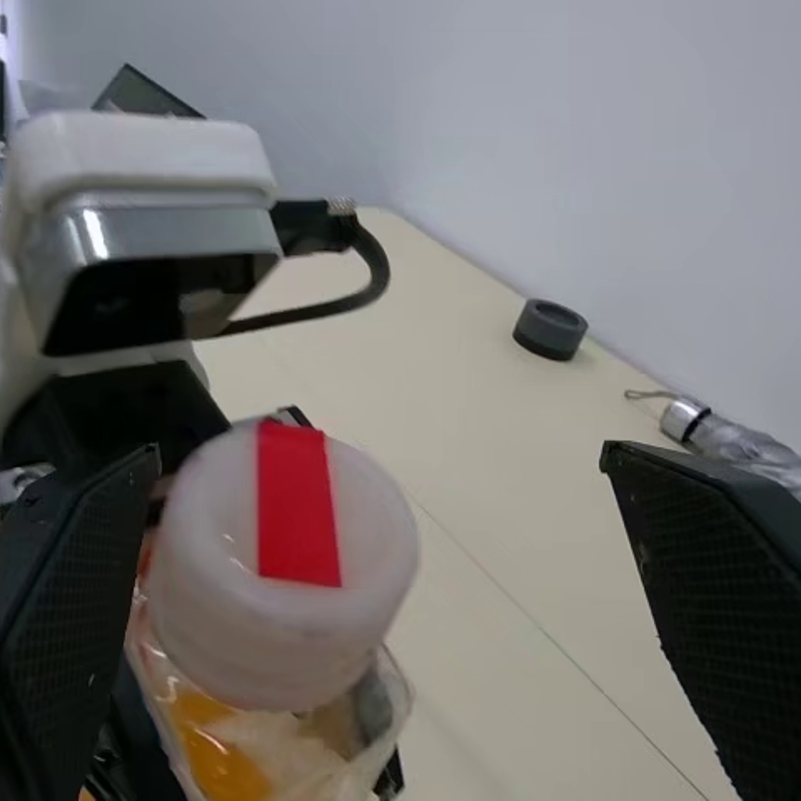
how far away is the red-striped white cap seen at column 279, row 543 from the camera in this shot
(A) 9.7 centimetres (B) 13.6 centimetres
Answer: A
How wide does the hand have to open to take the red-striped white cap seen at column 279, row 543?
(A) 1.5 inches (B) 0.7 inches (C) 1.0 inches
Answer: A
